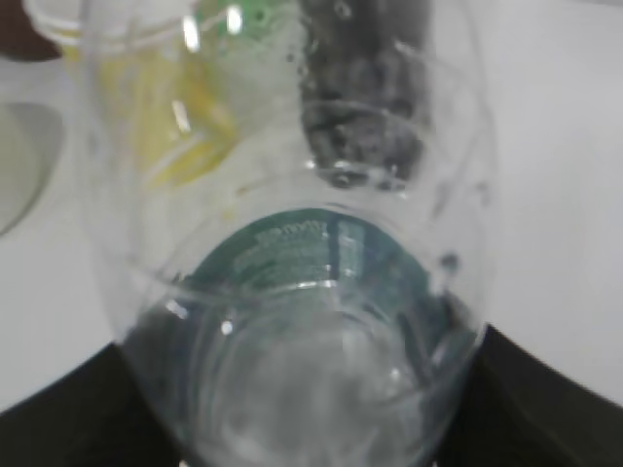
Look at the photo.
<question>depth of pixel (598,384)</question>
<answer>0.15 m from the camera.</answer>
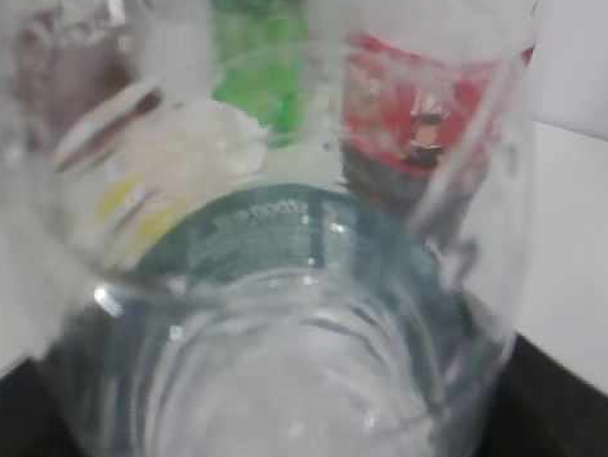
<question>depth of pixel (607,354)</question>
<answer>0.28 m from the camera.</answer>
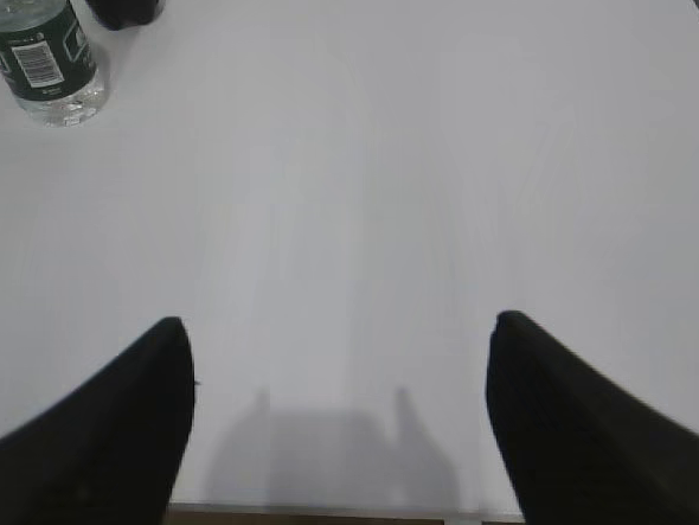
<question>depth of pixel (62,33)</question>
<answer>0.35 m from the camera.</answer>
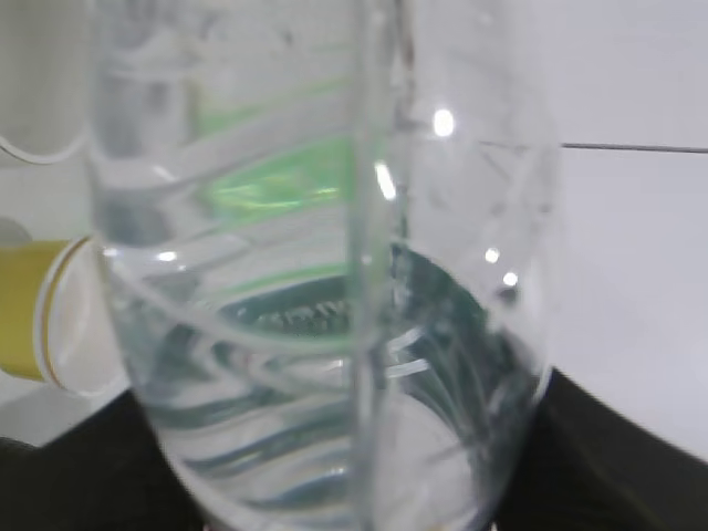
<question>depth of pixel (622,282)</question>
<answer>0.48 m from the camera.</answer>
